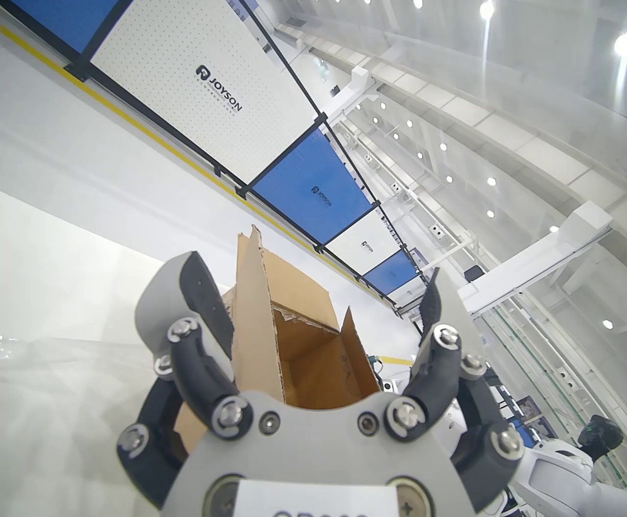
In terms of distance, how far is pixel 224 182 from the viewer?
2.276 metres

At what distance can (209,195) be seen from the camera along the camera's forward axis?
1.946 metres

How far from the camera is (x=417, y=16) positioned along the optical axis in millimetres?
6017

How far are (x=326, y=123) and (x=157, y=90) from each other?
1389 mm

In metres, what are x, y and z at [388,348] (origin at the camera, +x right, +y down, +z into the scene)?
(1.017, 1.344, 3.469)

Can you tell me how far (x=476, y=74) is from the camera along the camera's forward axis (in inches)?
236.55

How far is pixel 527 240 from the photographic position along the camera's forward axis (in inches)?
261.49

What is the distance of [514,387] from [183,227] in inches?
389.39

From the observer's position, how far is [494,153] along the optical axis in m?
6.720

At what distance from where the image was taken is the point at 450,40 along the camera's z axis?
584.5 centimetres

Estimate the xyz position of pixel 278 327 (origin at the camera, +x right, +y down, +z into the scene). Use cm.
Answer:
(-8.0, 13.4, 45.5)

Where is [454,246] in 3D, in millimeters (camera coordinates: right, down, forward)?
(4259, -388, 7341)

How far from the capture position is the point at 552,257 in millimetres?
5315

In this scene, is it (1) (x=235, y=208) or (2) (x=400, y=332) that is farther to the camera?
(2) (x=400, y=332)

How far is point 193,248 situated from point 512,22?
7667mm

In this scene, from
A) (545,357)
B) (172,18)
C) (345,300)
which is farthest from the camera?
(545,357)

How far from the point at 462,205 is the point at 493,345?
4.744 meters

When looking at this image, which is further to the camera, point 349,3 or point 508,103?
point 349,3

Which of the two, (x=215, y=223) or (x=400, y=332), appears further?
(x=400, y=332)

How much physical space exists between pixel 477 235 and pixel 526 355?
159.99 inches

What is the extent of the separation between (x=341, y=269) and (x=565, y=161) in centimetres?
651.5

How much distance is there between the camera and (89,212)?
0.992 m

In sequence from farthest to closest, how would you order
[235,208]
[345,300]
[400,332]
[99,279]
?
1. [400,332]
2. [345,300]
3. [235,208]
4. [99,279]
